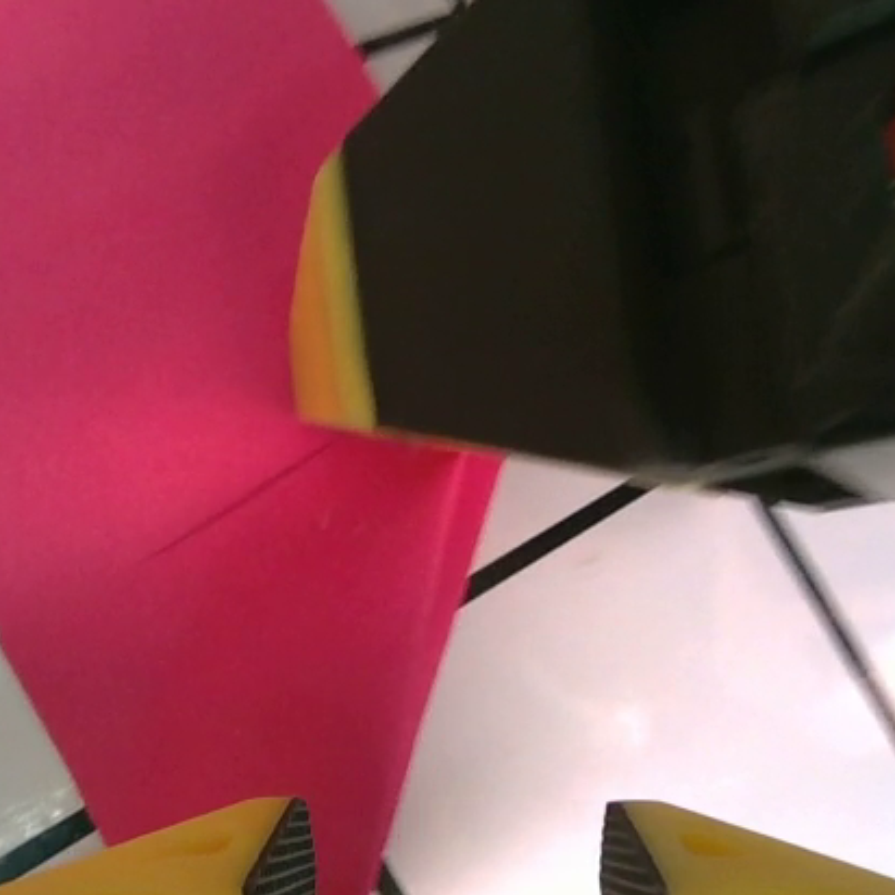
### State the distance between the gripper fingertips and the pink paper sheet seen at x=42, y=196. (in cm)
12.5 centimetres

